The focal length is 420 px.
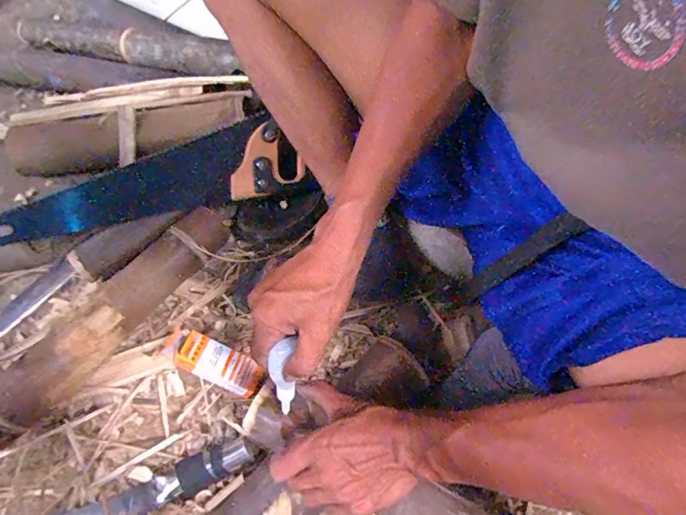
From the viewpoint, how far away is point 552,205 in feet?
1.16

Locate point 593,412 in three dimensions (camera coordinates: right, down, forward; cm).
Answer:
(15.2, 9.5, 26.2)

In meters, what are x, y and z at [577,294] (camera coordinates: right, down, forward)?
(0.190, 0.030, 0.348)

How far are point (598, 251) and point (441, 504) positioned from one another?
0.877 ft

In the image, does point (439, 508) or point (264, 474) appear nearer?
point (439, 508)

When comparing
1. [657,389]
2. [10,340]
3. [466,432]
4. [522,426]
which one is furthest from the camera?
[10,340]

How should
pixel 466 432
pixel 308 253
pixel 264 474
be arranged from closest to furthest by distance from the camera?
pixel 466 432, pixel 308 253, pixel 264 474

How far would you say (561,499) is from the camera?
0.885 ft

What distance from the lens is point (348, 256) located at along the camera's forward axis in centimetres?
35.4

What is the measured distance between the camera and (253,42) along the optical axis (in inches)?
17.24

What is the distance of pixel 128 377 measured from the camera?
0.51 m

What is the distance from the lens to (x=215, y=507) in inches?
17.50

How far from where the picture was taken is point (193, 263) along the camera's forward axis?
0.54 m

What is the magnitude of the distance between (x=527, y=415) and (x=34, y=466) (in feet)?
1.76

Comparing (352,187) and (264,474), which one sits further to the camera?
(264,474)

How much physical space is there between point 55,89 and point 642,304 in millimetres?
925

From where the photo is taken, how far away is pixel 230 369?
50.4 centimetres

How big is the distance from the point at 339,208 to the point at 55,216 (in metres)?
0.41

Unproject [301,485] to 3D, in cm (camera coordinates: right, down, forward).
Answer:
(-4.0, 21.4, 39.1)

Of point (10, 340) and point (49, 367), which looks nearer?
point (49, 367)

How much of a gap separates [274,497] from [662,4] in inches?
18.57

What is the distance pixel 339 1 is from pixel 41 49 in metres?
0.66

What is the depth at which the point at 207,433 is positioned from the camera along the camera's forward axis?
0.50m
